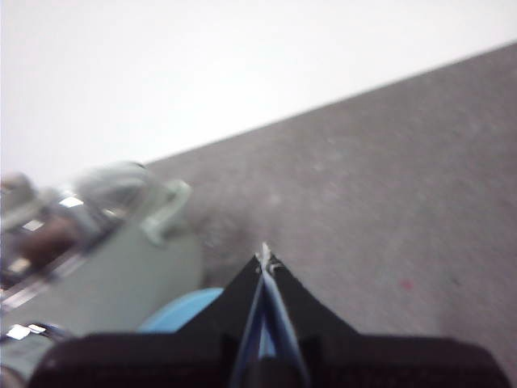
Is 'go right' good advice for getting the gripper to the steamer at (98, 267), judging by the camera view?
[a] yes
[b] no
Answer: b
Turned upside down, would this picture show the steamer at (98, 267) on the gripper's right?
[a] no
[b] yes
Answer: b
